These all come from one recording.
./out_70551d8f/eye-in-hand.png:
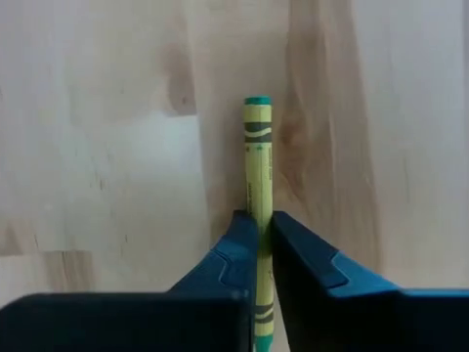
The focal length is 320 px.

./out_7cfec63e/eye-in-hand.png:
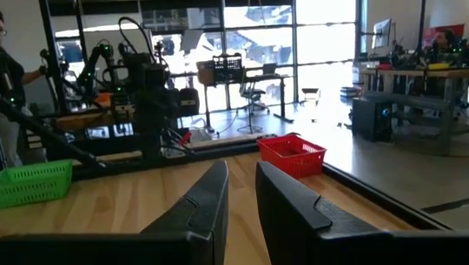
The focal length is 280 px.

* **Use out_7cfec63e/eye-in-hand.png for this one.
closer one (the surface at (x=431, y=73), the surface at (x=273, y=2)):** the surface at (x=431, y=73)
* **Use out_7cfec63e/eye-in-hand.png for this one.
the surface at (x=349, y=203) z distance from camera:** 20.2 in
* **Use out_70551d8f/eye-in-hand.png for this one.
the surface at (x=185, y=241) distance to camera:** 4.1 in
